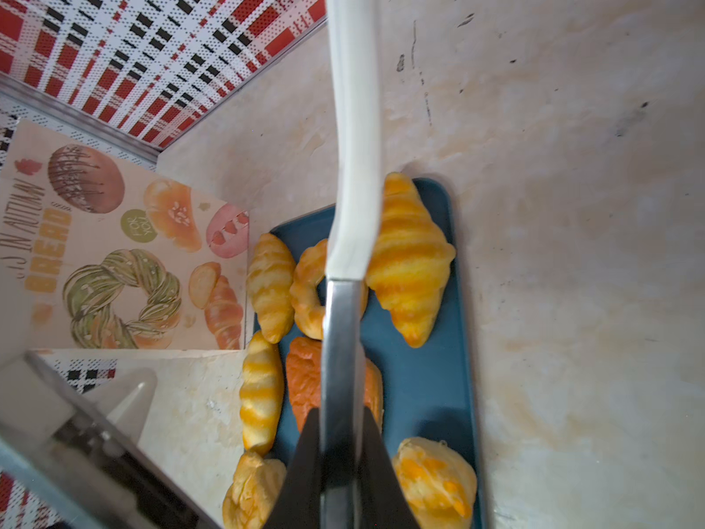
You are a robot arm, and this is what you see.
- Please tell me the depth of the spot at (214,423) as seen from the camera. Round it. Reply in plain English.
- Approximately 42 centimetres.
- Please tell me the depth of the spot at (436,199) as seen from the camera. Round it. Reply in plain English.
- Approximately 29 centimetres.
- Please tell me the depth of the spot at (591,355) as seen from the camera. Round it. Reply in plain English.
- Approximately 21 centimetres.
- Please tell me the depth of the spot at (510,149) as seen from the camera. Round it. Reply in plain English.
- Approximately 27 centimetres.
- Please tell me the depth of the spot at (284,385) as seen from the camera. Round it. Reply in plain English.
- Approximately 35 centimetres.
